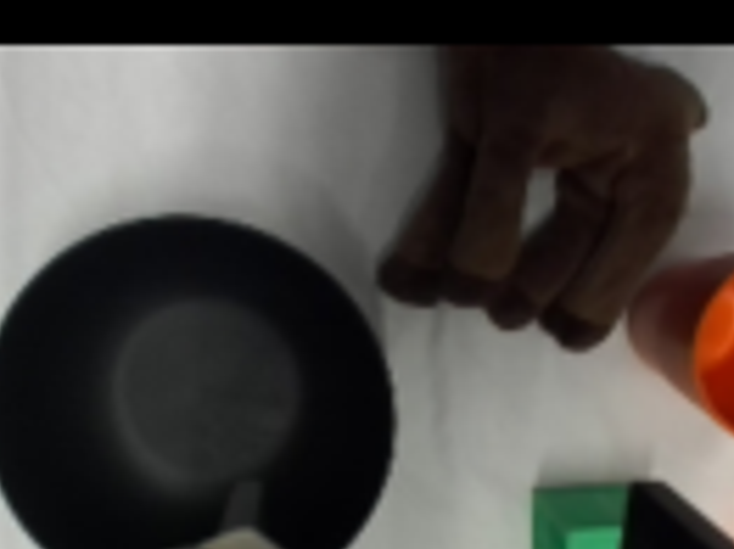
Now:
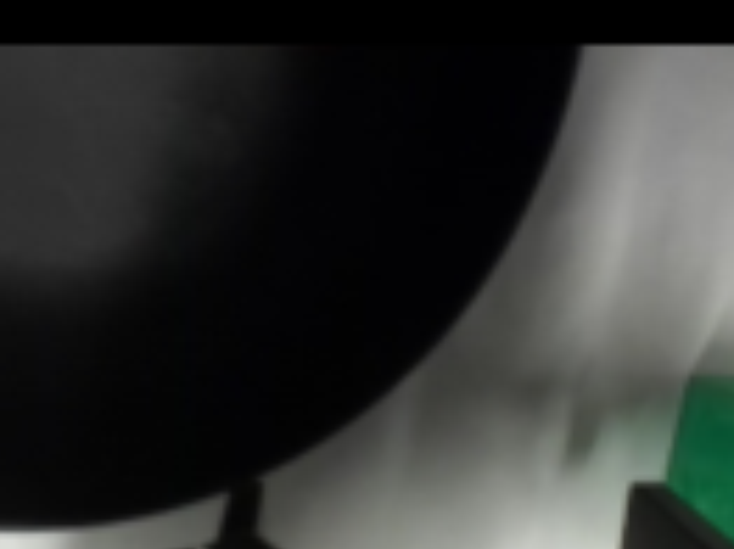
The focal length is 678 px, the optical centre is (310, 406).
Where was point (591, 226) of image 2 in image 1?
[461, 426]
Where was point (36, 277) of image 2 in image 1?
[202, 488]
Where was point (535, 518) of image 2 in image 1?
out of view
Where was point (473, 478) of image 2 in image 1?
out of view
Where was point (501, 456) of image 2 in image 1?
[438, 540]
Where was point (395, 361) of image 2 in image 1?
[348, 534]
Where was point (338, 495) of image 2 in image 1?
out of view
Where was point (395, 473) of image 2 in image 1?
out of view
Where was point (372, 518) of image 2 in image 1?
out of view
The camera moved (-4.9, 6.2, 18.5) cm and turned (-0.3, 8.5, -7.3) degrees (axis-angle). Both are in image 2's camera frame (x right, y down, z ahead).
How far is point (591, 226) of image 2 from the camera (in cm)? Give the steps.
In image 1: (461, 426)
Lens distortion: small
Corrected for the turn = (461, 426) rotated by (0.3, -8.5, 7.3) degrees = (355, 434)
Parallax in x = 355 - 591 = -236 px
Pixels from centre = 355 - 310 = 45 px
Depth = (focal length × move right - pixels from centre × move ahead) / parallax = (678 × (-4.9) - 45 × 18.5) / (-236) = (-3322.2 - 832.5) / (-236) = -4154.7 / (-236) = 17.6 cm
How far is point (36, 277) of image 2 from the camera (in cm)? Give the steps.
In image 1: (202, 488)
Lens distortion: small
Corrected for the turn = (202, 488) rotated by (0.3, -8.5, 7.3) degrees = (86, 466)
Parallax in y = 466 - 277 = 189 px
Pixels from centre = 466 - 406 = 60 px
Depth = (focal length × move down - pixels from centre × move ahead) / parallax = (678 × 6.2 - 60 × 18.5) / 189 = (4203.6 - 1110) / 189 = 3093.6 / 189 = 16.4 cm
